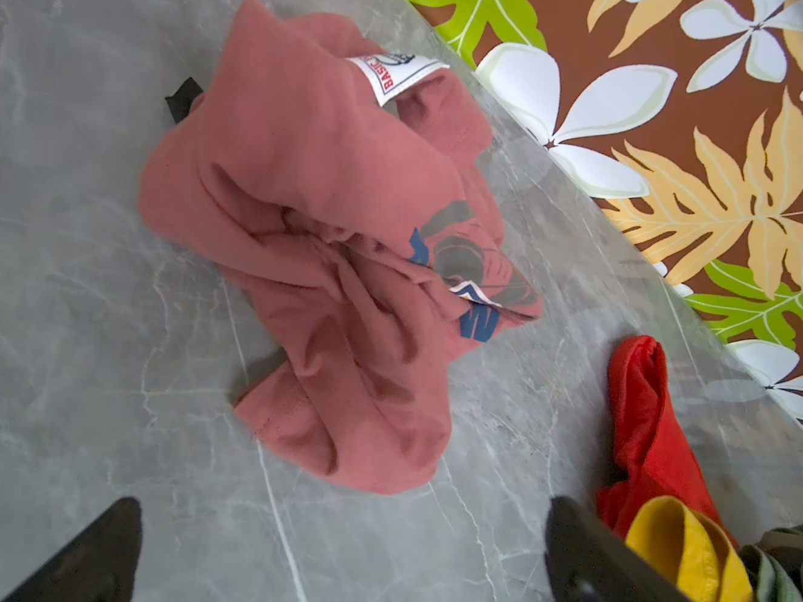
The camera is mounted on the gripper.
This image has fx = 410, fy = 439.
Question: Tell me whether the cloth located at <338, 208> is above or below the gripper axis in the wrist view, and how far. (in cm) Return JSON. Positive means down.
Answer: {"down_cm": -4.4}

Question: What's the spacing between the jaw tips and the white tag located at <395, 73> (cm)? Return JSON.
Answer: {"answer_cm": 16.7}

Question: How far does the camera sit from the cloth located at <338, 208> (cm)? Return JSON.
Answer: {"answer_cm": 15.8}

